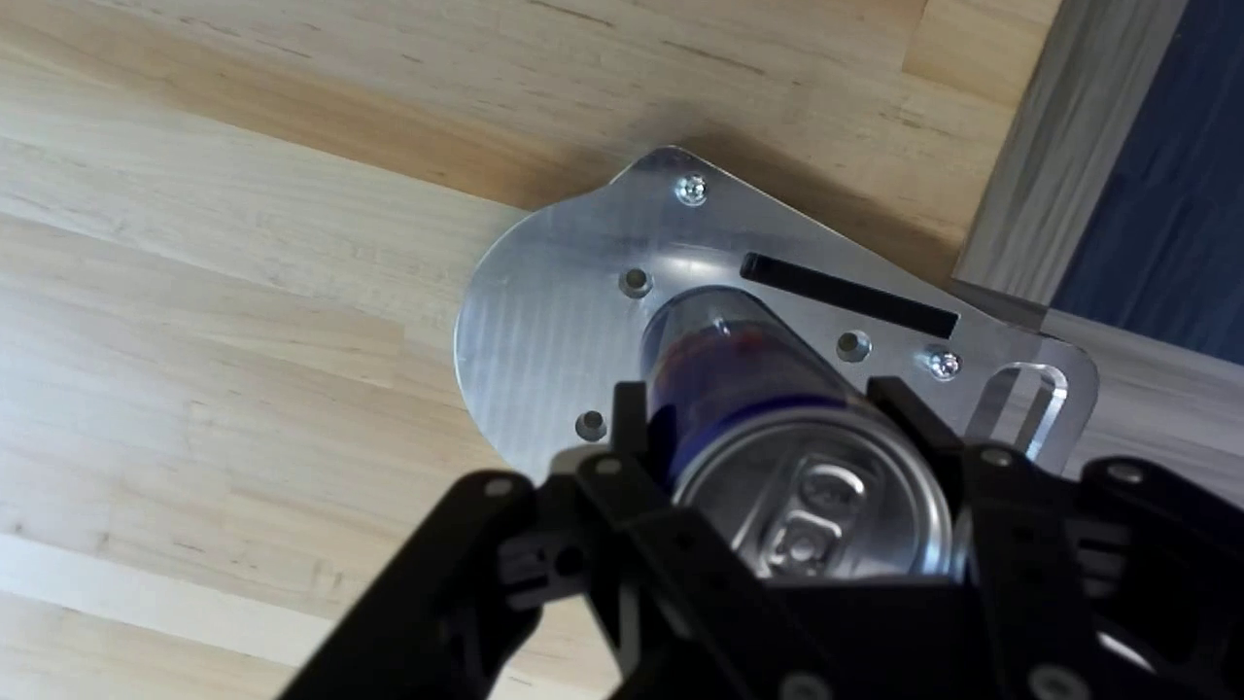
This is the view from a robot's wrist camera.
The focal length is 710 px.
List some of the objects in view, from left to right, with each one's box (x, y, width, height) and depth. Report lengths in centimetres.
silver metal plate: [455, 147, 643, 334], 31.2 cm
gray wooden frame: [953, 0, 234, 305], 98.8 cm

